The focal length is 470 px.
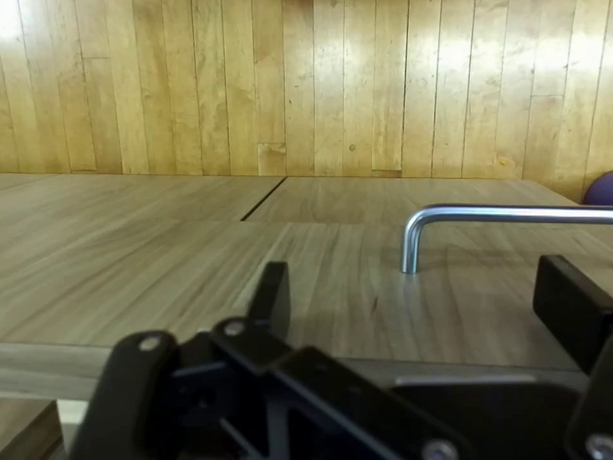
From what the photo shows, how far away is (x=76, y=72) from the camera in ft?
3.116

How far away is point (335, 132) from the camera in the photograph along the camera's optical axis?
2.985ft

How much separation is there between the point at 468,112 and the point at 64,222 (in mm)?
695

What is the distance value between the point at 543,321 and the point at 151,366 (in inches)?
4.93

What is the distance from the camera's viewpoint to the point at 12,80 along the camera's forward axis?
971 mm

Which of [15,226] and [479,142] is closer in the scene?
[15,226]

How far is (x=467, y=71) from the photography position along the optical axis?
2.777 ft

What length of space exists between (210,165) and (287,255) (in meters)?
0.748

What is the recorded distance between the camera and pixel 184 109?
3.079 feet

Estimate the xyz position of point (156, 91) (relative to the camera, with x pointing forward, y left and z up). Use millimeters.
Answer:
(938, 297, 274)

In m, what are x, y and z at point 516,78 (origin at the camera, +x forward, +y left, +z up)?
(0.839, -0.382, 0.274)

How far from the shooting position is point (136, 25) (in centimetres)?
91.0

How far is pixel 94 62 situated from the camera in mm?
940

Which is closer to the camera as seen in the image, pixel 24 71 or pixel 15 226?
pixel 15 226

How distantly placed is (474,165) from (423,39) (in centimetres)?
25.2

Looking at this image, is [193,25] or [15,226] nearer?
[15,226]

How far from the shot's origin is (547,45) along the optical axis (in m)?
0.815

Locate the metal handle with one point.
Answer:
(523, 214)
